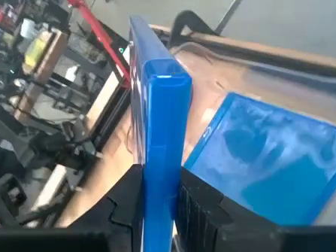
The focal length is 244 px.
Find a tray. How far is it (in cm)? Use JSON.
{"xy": [271, 162], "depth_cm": 28.1}
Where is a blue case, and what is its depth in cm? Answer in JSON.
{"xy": [157, 128], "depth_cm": 7.8}
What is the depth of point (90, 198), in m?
0.585
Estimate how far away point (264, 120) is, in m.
0.305
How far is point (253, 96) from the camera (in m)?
0.337
